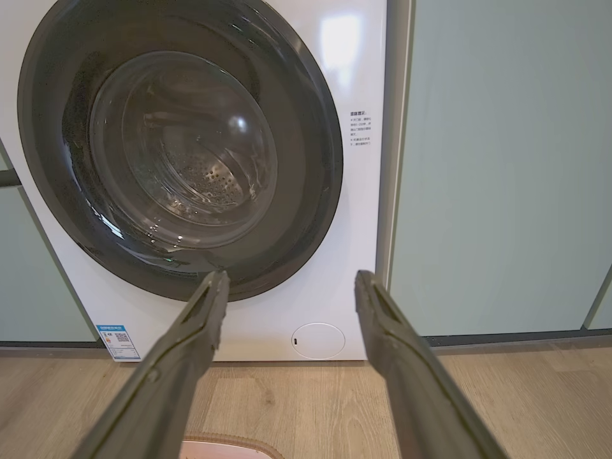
Question: What's the distance between the point at (78, 33) and the point at (8, 133) (mm)? No need to be exact. Leave out the unit.
Answer: 217

Question: Determine whether the point at (31, 306) or the point at (433, 67) is closer to the camera.
Answer: point at (433, 67)

Question: What's the camera depth reading for the point at (465, 159) (mm)? No need to be exact. Leave out the unit.
Answer: 515

Question: Estimate the distance between the camera and the point at (21, 125). Report lengths in mm. No need to be exact. Leave out the unit.
Answer: 433

Question: Please determine whether the point at (8, 133) is closer to the camera than the point at (78, 33).
Answer: No

Question: From where this photo was taken, how far away is the point at (225, 124) (mm)? No need to be exact. Leave out the unit.
Answer: 481

